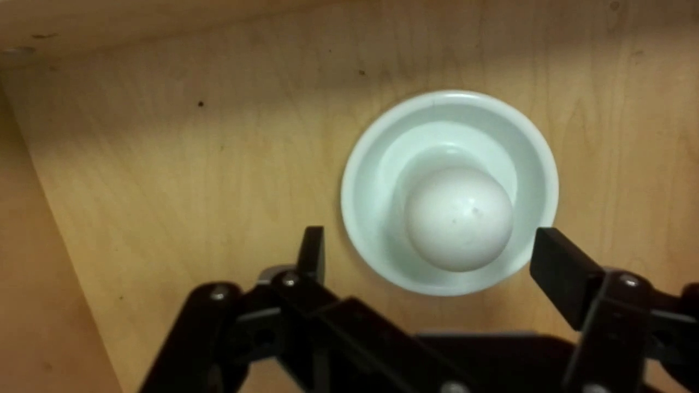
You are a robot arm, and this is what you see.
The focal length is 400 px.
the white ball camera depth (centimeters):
14.9
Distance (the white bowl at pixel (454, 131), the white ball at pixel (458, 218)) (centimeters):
6.0
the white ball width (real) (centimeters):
4.2
